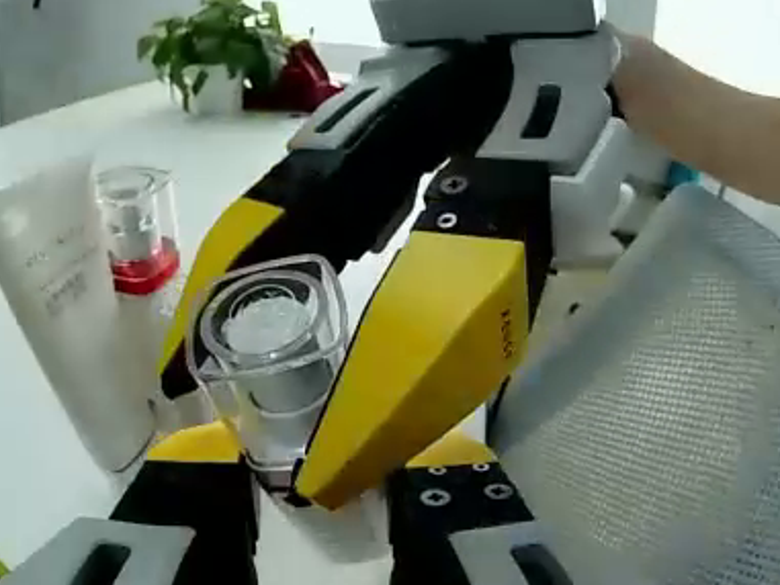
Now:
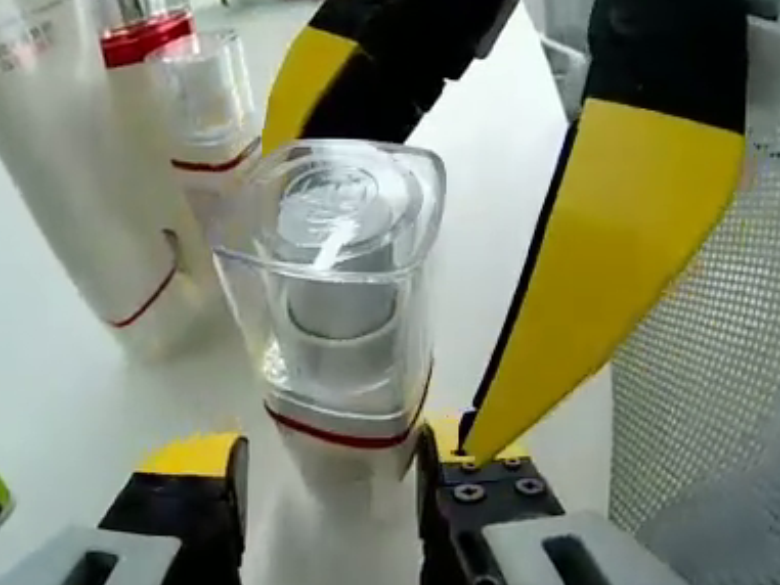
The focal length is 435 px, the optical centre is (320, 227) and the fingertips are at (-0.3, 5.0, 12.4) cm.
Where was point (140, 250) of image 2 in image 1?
[122, 397]
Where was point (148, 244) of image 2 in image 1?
[129, 396]
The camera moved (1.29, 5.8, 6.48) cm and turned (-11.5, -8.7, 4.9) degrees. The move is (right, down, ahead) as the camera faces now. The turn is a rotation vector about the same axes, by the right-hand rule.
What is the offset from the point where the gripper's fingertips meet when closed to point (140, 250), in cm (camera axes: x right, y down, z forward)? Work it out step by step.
Match in image 1: (122, 397)
Lens distortion: too large to triangulate
Depth by eye ≈ 15.3 cm
Right of the camera ≈ -6.7 cm
Down from the camera ≈ 0.9 cm
Offset = (right, down, depth) - fingertips = (-6.7, 0.9, 15.3) - (-0.3, 5.0, 12.4) = (-6.4, -4.1, 2.9) cm
Between the fingers? no
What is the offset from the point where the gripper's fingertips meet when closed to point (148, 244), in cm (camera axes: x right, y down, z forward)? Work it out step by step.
Match in image 1: (129, 396)
Lens distortion: too large to triangulate
Depth by eye ≈ 15.6 cm
Right of the camera ≈ -6.5 cm
Down from the camera ≈ 0.6 cm
Offset = (right, down, depth) - fingertips = (-6.5, 0.6, 15.6) - (-0.3, 5.0, 12.4) = (-6.2, -4.4, 3.2) cm
Between the fingers? no
